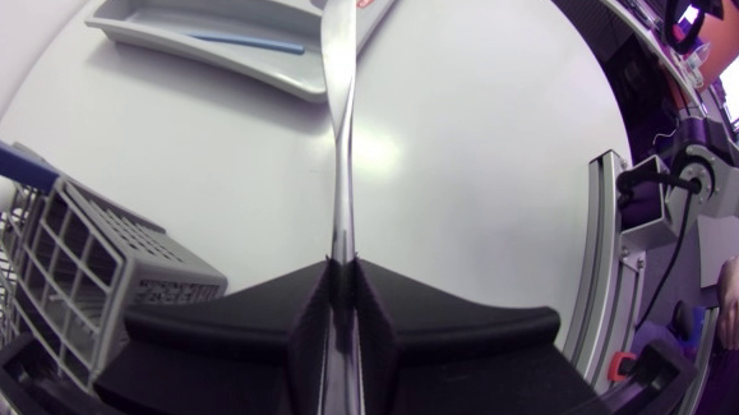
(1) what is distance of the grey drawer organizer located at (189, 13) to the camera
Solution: Depth: 23.7 cm.
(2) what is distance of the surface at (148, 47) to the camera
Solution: Depth: 22.0 cm.
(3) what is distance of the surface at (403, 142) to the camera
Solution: Depth: 23.1 cm.
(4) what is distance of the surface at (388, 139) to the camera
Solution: Depth: 23.0 cm.
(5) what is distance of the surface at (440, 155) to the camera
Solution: Depth: 23.3 cm.
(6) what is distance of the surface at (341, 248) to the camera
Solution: Depth: 10.5 cm.
